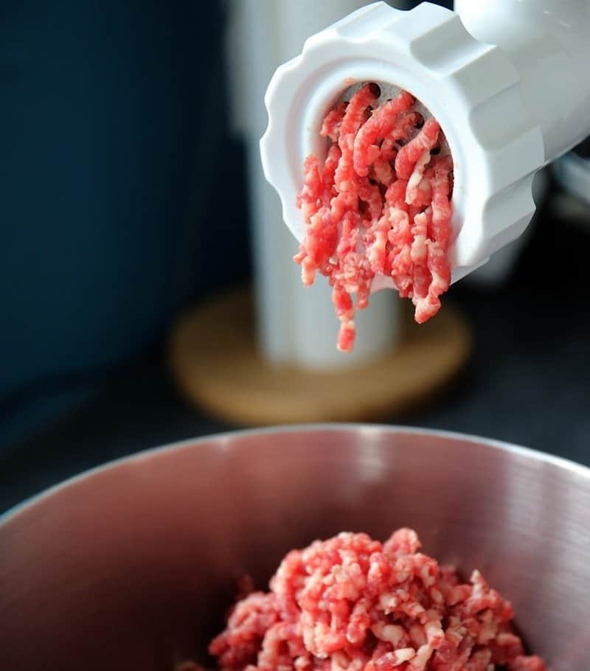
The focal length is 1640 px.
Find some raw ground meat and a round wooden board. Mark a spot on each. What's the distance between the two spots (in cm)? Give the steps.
Raw ground meat: at (377, 206), depth ≈ 48.7 cm
Round wooden board: at (301, 392), depth ≈ 82.3 cm
Offset across the image ≈ 7.0 cm
Depth offset = 82.3 − 48.7 = 33.6 cm
Total distance = √(offset across the image² + depth offset²) = √(7.0² + 33.6²) = 34.3 cm
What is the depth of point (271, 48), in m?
0.763
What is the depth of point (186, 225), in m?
0.911
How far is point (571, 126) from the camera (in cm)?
48.4
